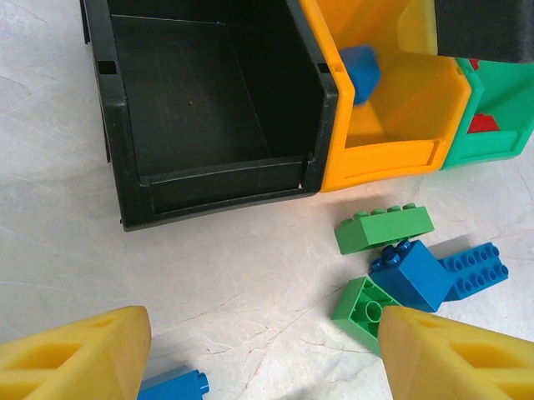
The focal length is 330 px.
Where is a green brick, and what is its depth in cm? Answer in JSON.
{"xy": [356, 314], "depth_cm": 21.0}
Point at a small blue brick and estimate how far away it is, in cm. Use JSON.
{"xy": [476, 268], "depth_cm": 25.8}
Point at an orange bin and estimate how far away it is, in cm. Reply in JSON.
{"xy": [397, 135], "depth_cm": 28.7}
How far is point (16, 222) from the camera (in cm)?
17.2
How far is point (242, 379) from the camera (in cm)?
18.5
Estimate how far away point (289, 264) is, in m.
0.221
